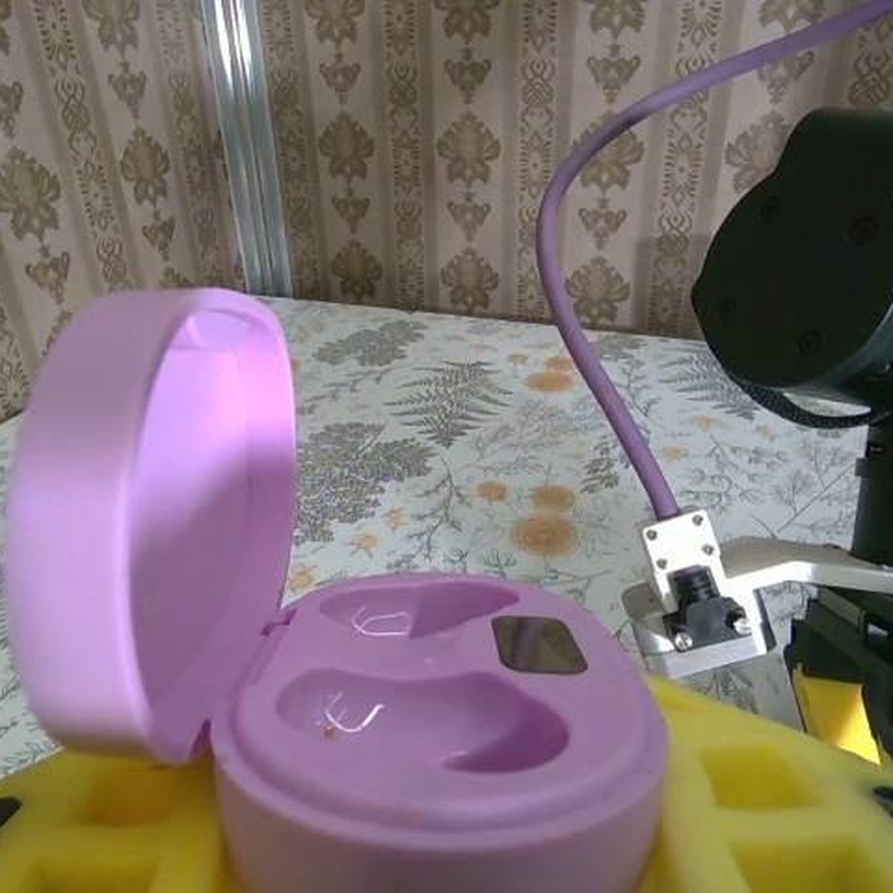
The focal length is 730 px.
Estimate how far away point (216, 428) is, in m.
0.088
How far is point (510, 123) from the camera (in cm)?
71.1
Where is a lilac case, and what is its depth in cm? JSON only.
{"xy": [129, 456], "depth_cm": 4.9}
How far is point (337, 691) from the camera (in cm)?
6.8
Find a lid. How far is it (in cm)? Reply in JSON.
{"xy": [153, 497], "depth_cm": 7.4}
